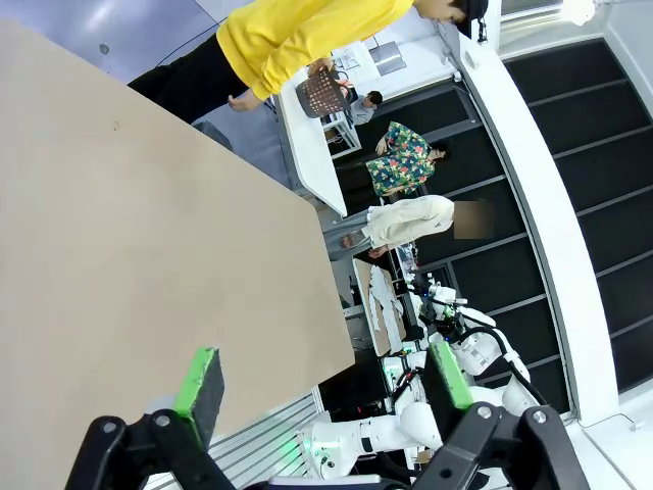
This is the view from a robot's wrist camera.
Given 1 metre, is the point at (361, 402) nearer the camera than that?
no
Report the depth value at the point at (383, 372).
Measured from the camera, the point at (383, 372) is 2.00 metres away.
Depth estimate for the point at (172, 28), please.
From the lens, the point at (172, 28) is about 2.34 metres away.
